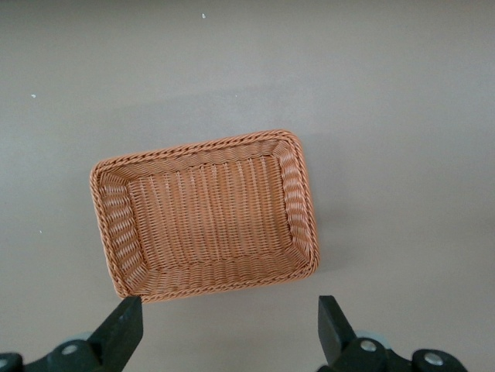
Input: The brown basket at column 205, row 217, left or right of the fingertips, and how much? [centimeters]
Output: 7.1 cm to the left, more or less.
Input: how far ahead of the gripper tips is the brown basket at column 205, row 217 along its axis
[centimeters]
Output: About 37.7 cm.
